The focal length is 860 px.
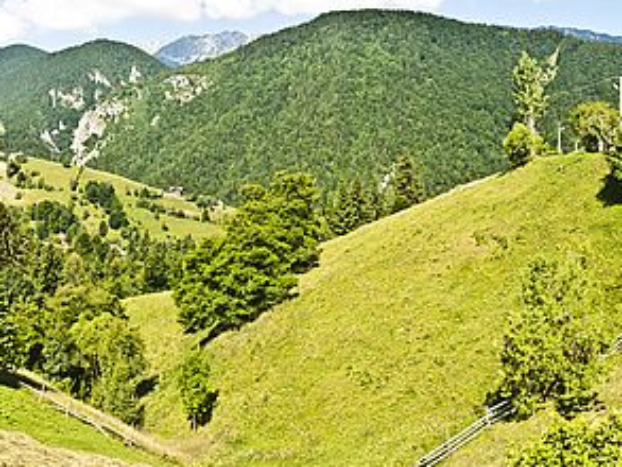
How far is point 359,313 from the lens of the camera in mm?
59486

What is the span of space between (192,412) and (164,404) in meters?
6.96

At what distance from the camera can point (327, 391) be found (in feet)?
168

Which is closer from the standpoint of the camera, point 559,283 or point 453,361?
point 559,283

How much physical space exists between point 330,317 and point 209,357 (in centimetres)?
1078

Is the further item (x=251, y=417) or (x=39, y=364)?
(x=39, y=364)

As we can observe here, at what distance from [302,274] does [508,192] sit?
1879cm

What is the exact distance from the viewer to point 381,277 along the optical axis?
64.5 m

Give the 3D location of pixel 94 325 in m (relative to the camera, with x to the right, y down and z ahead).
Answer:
(-18.13, 7.69, 70.93)

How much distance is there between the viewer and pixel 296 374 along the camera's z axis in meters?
55.5

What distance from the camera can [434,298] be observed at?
56.5 m

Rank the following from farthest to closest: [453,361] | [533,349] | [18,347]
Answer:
[18,347] > [453,361] > [533,349]

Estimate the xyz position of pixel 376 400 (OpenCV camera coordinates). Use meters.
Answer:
(3.49, 9.06, 47.08)

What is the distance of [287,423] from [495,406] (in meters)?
14.5

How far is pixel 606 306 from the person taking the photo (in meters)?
45.7

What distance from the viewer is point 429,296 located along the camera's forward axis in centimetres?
5707

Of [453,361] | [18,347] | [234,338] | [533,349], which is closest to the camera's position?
[533,349]

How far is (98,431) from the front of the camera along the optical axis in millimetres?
42686

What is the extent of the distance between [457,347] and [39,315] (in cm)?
4116

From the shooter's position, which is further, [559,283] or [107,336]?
[107,336]

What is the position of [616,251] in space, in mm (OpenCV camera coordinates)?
(18210, 1073, 52240)

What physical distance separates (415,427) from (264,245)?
1204 inches

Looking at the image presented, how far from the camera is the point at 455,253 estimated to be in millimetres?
62567
